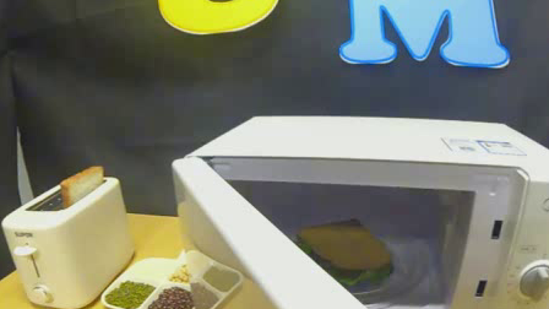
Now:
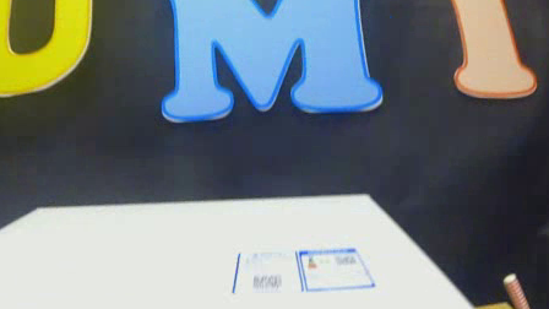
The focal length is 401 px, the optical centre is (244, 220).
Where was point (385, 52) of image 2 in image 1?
[509, 25]
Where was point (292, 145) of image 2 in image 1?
[439, 89]
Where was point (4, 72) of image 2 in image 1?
[200, 15]
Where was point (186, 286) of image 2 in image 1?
[425, 147]
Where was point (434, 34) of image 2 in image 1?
[546, 15]
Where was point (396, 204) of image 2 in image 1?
hidden
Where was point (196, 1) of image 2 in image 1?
out of view
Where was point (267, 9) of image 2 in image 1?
out of view
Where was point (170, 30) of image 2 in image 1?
out of view
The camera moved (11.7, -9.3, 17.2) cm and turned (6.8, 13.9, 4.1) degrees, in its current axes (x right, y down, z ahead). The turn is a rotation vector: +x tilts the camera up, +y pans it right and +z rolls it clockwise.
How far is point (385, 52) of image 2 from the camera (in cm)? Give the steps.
Match in image 1: (509, 25)
Lens distortion: too large to triangulate
Depth ≈ 55.9 cm
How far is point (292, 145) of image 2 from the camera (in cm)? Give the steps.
Match in image 1: (439, 89)
Lens distortion: too large to triangulate
Depth ≈ 61.5 cm
